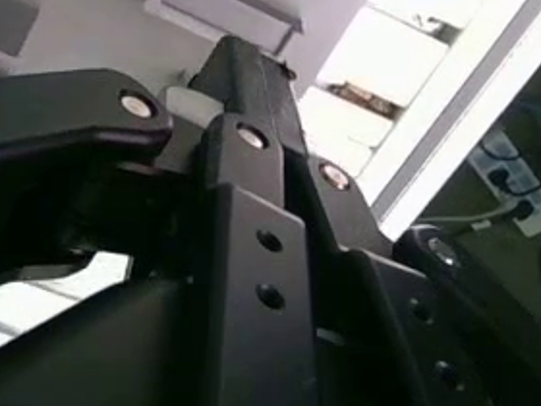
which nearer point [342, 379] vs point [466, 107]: point [342, 379]
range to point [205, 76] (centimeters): 16
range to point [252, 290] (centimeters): 9
